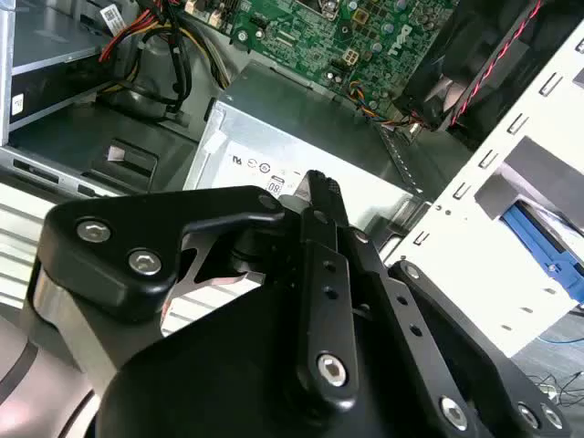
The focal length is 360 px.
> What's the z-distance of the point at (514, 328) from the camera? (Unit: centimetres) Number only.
51.2
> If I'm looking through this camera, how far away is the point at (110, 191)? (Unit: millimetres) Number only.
222
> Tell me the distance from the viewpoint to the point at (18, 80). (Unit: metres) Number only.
0.208
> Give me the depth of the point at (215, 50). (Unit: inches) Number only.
12.2
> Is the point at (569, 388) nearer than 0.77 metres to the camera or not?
No
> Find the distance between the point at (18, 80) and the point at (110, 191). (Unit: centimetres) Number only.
8.0
